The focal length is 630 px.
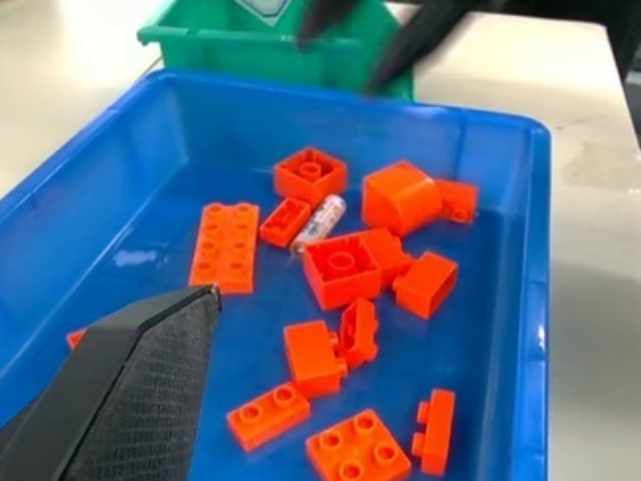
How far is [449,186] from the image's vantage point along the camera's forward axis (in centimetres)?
35.5

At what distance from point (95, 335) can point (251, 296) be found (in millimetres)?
231

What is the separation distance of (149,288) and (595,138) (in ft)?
1.108

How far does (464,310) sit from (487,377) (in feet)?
0.140

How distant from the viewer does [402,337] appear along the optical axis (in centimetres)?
28.5

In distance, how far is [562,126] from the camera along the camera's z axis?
46.7 cm

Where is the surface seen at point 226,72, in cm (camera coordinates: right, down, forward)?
(-5.7, -10.2, 38.9)

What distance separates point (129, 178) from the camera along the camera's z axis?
0.348 metres

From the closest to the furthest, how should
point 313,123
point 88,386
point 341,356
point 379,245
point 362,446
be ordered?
point 88,386 < point 362,446 < point 341,356 < point 379,245 < point 313,123

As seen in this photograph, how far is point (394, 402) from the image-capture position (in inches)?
10.11

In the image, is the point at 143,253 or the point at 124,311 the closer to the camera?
the point at 124,311

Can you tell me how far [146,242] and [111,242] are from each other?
0.057 ft

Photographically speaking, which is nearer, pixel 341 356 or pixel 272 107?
pixel 341 356

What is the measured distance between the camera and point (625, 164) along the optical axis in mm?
426

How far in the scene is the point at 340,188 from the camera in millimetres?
360

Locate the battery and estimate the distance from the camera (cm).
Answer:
(319,218), 33.2 cm

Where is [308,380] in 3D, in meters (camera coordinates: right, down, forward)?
(-0.005, 0.057, 0.252)

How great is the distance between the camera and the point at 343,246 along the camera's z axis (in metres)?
0.309
